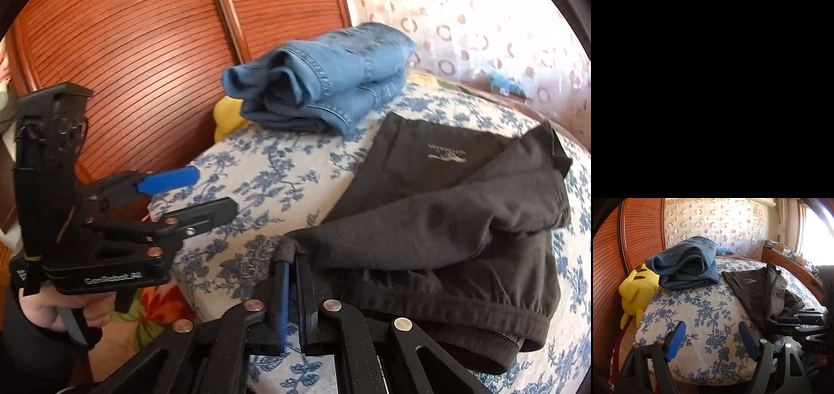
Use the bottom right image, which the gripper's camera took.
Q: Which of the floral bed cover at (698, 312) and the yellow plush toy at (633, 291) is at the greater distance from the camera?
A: yellow plush toy
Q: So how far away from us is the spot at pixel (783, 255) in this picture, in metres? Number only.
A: 1.264
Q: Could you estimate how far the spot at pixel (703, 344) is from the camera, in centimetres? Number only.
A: 13.3
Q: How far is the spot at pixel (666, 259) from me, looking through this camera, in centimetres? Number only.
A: 18.2
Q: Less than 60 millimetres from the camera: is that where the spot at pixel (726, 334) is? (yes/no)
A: no
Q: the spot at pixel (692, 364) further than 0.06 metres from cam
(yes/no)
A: yes
